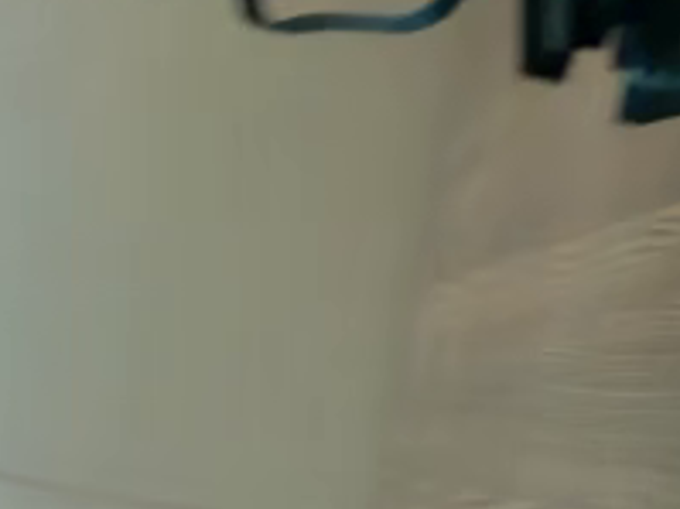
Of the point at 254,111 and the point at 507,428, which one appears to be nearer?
the point at 507,428

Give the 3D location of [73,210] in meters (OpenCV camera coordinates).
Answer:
(-0.221, -0.040, 0.999)

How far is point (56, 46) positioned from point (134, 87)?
0.073 meters

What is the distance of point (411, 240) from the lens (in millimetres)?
1061

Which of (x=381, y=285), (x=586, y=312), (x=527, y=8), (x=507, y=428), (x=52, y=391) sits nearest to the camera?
(x=527, y=8)

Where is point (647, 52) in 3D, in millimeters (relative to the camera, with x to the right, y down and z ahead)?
(85, -56, 297)

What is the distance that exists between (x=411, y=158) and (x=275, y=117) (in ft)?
0.443

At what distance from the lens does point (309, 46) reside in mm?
1061

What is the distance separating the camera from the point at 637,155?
622 millimetres

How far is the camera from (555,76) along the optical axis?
308 mm

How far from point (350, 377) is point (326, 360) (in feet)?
0.089

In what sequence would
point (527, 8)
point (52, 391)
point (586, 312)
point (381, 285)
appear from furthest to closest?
point (381, 285) → point (52, 391) → point (586, 312) → point (527, 8)

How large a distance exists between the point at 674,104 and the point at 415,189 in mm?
772

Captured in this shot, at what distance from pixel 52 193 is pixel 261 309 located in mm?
202

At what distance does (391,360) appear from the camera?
1.038 metres

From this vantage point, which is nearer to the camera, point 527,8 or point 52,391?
point 527,8

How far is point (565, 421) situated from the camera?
2.076 feet

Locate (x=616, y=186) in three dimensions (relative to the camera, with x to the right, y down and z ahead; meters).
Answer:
(0.164, -0.040, 0.639)

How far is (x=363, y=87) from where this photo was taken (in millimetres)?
1070

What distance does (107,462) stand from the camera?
0.983 m

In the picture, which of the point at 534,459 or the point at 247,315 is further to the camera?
the point at 247,315

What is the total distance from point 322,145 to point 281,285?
0.137m

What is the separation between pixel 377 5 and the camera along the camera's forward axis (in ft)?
3.516
